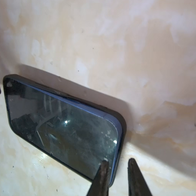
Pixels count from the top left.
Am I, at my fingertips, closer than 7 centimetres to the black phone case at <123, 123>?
Yes
